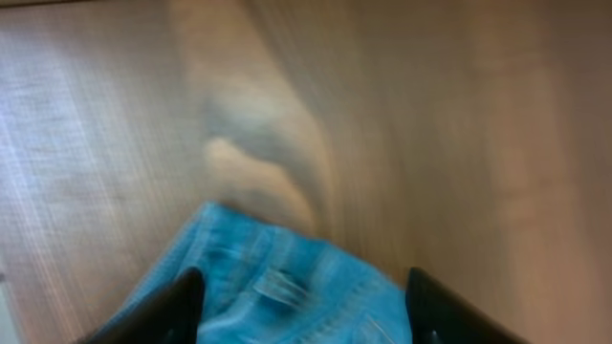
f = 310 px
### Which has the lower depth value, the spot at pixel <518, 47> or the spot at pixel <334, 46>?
the spot at pixel <334, 46>

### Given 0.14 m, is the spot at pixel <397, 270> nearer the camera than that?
no

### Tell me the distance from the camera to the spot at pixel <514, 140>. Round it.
0.31 m

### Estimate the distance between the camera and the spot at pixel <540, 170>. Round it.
0.32 m

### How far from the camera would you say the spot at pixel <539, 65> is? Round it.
0.32 m

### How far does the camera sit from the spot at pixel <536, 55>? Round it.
0.32 m

